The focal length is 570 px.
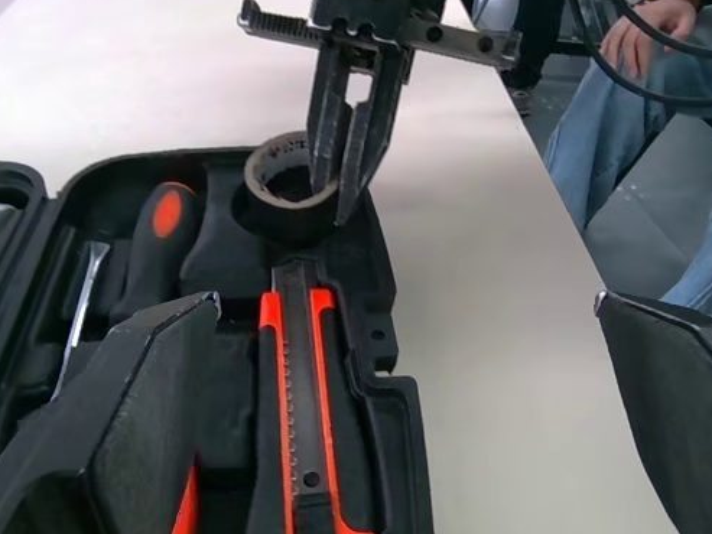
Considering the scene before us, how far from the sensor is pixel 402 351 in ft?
0.754

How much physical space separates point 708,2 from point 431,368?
3.409 feet

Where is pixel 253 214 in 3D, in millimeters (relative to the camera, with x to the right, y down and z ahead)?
(-45, -23, 255)

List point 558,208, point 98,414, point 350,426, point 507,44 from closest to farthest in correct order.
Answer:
point 98,414 → point 350,426 → point 507,44 → point 558,208

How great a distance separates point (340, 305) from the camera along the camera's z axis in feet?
0.724

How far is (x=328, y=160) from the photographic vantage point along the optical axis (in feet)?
0.795

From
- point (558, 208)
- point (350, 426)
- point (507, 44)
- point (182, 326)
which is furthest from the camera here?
point (558, 208)

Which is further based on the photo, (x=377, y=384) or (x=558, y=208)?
(x=558, y=208)

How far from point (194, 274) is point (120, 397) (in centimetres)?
17.2

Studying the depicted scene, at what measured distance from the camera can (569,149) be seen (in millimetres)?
1061

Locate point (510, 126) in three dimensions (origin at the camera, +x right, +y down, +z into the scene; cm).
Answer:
(9.6, -8.8, 35.6)

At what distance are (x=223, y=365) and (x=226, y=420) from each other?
21 millimetres

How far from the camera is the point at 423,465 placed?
0.169 metres

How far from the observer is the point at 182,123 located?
0.358 metres

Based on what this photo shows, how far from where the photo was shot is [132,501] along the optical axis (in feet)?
0.215

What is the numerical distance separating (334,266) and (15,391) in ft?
0.409

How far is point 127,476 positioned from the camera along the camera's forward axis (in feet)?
0.213

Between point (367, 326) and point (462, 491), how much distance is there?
6.6cm

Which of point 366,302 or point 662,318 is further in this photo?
point 366,302

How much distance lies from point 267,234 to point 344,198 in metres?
0.039

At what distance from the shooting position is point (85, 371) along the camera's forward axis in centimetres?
7.0

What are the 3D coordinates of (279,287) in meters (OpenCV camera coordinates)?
(-0.031, 0.009, 0.230)

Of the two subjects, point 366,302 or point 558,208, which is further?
point 558,208
